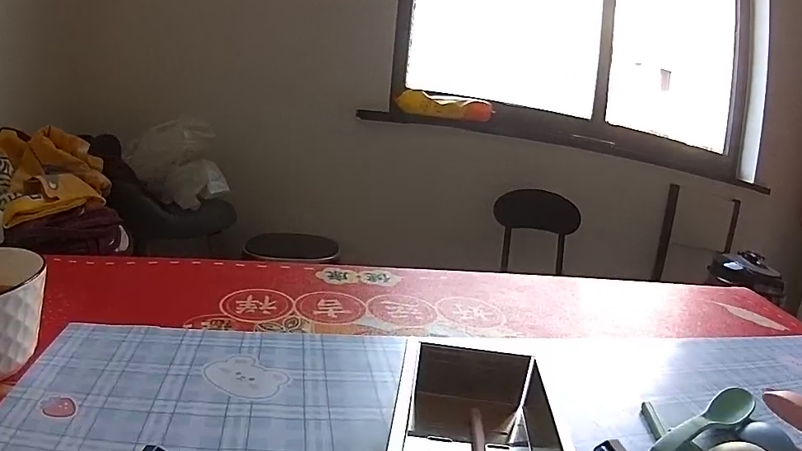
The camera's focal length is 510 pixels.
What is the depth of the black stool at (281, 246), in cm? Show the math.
True span ≈ 22.5 cm
Opposite edges: (245, 245), (338, 250)
Span in the image = √((338 - 245)² + (250 - 245)²) = 93 px
Distance = focal length · true span / span in the image = 510 · 22.5 / 93 = 123.4 cm
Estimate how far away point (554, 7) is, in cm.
133.1
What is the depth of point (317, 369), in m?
0.380
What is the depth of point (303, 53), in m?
1.168
